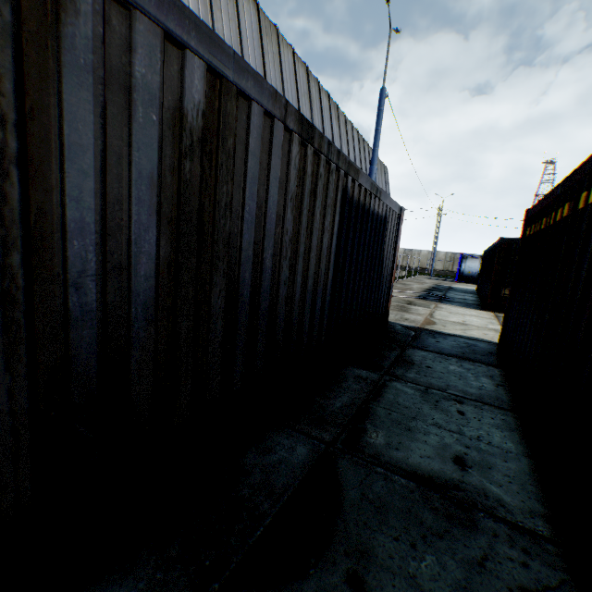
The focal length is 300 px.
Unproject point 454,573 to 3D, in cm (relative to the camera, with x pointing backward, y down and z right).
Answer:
(-172, 161, 92)

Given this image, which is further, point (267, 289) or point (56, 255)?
point (267, 289)

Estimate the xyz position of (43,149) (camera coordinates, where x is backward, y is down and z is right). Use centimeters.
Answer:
(-122, -60, -104)

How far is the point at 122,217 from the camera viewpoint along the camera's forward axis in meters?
1.53

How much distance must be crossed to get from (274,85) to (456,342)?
1265 centimetres

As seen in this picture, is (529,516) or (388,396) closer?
(529,516)

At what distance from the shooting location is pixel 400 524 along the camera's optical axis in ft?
6.56

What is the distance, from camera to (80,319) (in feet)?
4.65

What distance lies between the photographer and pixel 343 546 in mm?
1817

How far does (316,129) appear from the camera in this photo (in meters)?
3.05

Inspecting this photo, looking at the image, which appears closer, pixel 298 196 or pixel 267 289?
pixel 267 289

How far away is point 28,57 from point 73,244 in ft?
2.33

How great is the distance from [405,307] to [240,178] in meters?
10.1

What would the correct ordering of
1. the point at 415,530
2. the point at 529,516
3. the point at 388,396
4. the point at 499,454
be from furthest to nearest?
1. the point at 388,396
2. the point at 499,454
3. the point at 529,516
4. the point at 415,530

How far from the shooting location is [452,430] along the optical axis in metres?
3.20

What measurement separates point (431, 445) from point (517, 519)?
2.72 feet

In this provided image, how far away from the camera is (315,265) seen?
3613mm

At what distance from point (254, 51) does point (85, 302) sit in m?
14.1

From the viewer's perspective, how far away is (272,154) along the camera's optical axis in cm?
250

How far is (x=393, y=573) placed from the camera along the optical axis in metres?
1.69

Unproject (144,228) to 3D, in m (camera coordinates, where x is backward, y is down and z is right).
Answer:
(-1.62, -0.37, -0.83)

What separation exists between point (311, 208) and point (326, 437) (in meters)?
2.38

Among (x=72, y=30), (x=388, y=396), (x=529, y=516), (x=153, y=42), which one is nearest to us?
(x=72, y=30)
